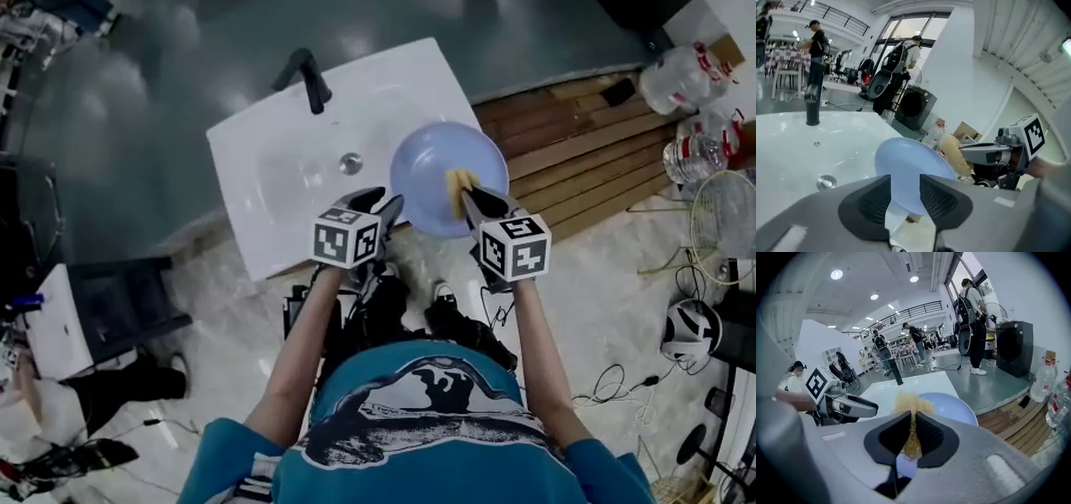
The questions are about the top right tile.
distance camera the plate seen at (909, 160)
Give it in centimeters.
25.6 centimeters

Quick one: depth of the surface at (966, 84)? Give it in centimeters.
193.2 centimeters

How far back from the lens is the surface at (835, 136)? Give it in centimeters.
19.5 centimeters

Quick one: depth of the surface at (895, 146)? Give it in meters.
0.252 meters

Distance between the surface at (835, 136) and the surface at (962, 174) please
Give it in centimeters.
34.2 centimeters

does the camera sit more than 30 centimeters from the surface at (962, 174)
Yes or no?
No

